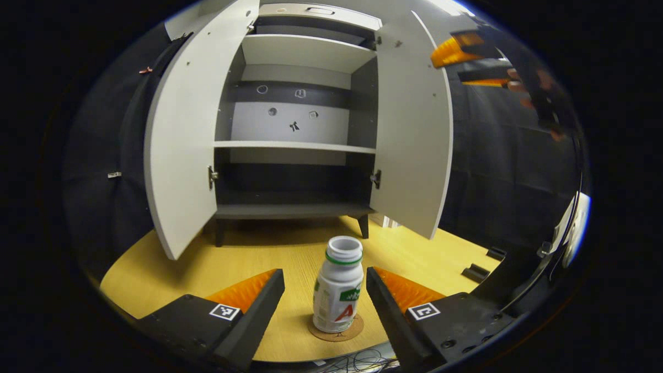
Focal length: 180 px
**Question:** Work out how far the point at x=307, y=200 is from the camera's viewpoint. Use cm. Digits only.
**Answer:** 58.9

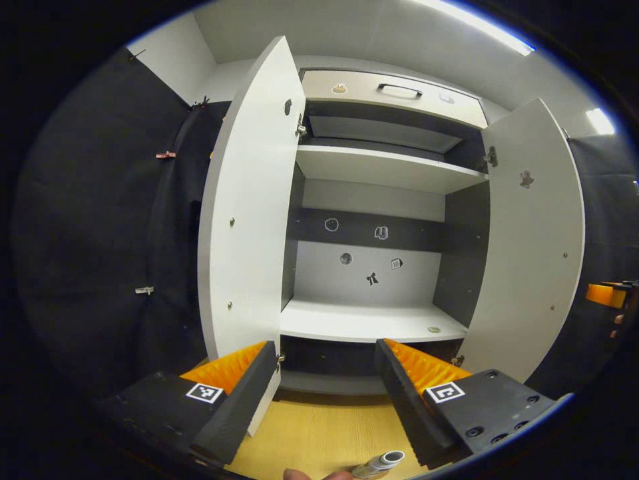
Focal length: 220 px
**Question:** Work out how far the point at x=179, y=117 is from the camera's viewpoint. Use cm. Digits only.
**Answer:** 73.5

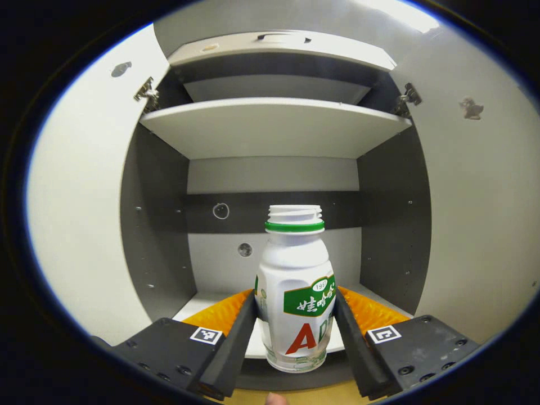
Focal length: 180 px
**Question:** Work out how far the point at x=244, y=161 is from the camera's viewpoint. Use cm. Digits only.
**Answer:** 46.2

